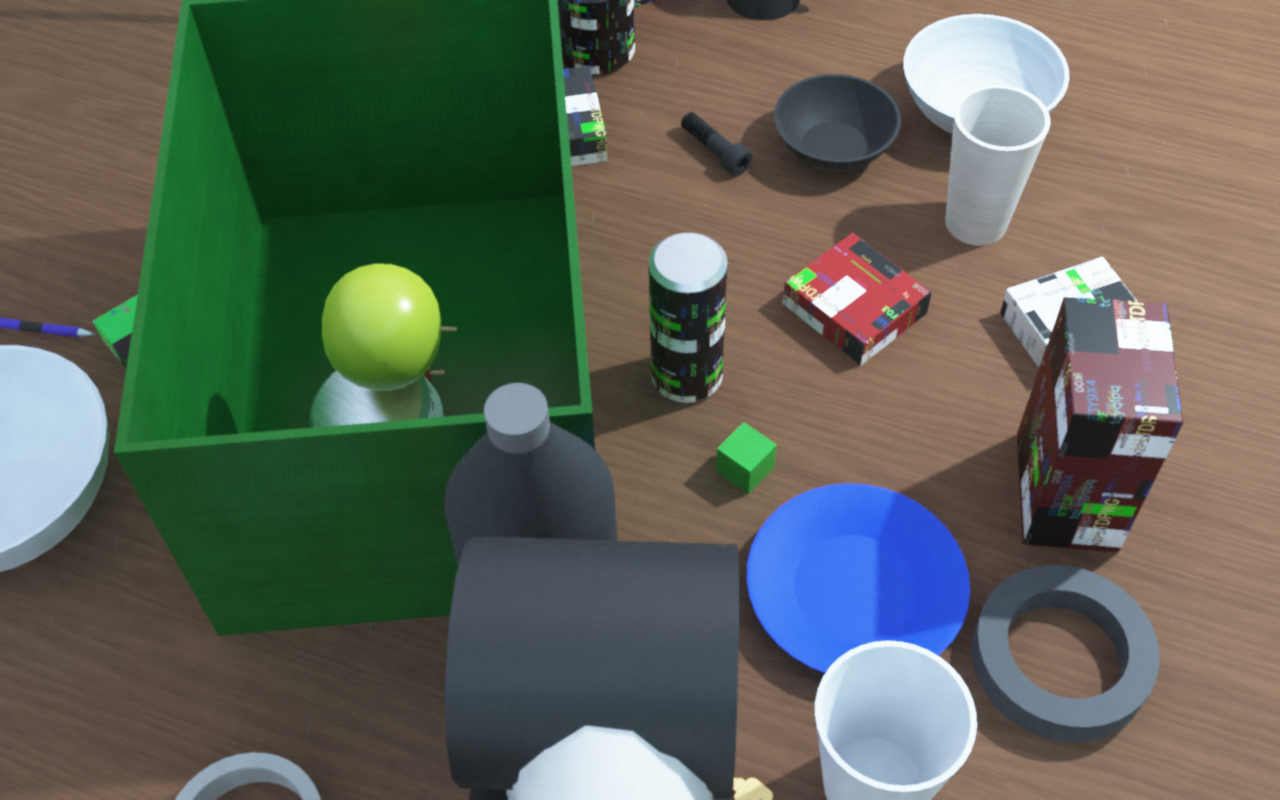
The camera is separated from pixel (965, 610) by 0.940m.
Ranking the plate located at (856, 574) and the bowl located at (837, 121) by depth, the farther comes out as the bowl.
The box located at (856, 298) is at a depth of 1.085m.
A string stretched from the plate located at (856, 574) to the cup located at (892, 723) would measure 0.118m.
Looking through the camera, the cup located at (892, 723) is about 0.890m away.
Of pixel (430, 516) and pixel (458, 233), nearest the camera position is pixel (430, 516).
